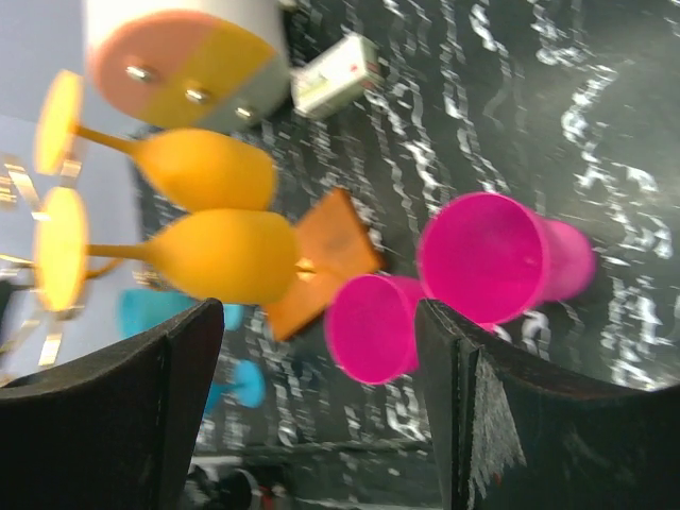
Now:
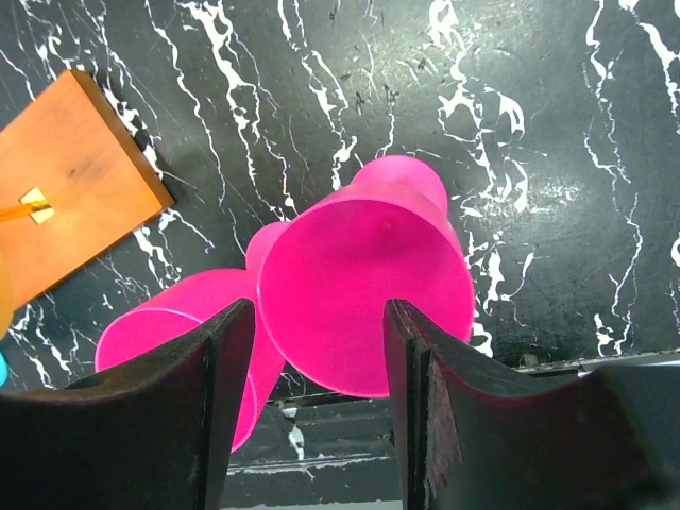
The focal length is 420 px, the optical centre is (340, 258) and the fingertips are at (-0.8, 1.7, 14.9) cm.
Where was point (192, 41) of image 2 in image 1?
[405, 163]
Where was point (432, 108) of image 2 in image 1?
[570, 183]
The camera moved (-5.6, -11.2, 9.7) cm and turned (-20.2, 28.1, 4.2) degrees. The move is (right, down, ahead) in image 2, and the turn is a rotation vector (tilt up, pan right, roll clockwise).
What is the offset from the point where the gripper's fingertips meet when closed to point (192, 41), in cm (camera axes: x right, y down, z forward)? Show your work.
Same point in image 1: (405, 163)
Lens distortion: small
With the camera's turn undone = (405, 163) rotated by (20.2, -28.1, -4.2) degrees = (168, -26)
Disparity in y = -26 - 41 = -67 px
Pixels from centre = -26 - 258 = -284 px
Depth = (focal length * move down - pixels from centre * move ahead) / disparity = (420 * (-11.2) - (-284) * 9.7) / (-67) = (-4704 - (-2754.8)) / (-67) = -1949.2 / (-67) = 29.1 cm
Right of the camera: about -10.4 cm
Down from the camera: about -15.2 cm
Offset = (right, down, depth) - fingertips = (-10.4, -15.2, 29.1) - (-0.8, 1.7, 14.9) = (-9.6, -16.9, 14.2) cm
Would the fingertips close on that exact spot? no
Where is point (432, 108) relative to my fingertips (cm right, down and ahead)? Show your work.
Same point in image 1: (570, 183)
Lens distortion: small
With the camera's turn undone = (570, 183) rotated by (20.2, -28.1, -4.2) degrees = (345, 22)
Disparity in x = 345 - 432 = -87 px
Pixels from centre = 345 - 340 = 5 px
Depth = (focal length * move right - pixels from centre * move ahead) / disparity = (420 * (-5.6) - 5 * 9.7) / (-87) = (-2352 - 48.5) / (-87) = -2400.5 / (-87) = 27.6 cm
Right of the camera = (x - centre x) * depth / focal length = (432 - 340) * 27.6 / 420 = 6.0 cm
Down from the camera = (y - centre y) * depth / focal length = (108 - 258) * 27.6 / 420 = -9.9 cm
Offset = (right, down, depth) - fingertips = (6.0, -9.9, 27.6) - (-0.8, 1.7, 14.9) = (6.8, -11.6, 12.7) cm
Would the fingertips close on that exact spot? no
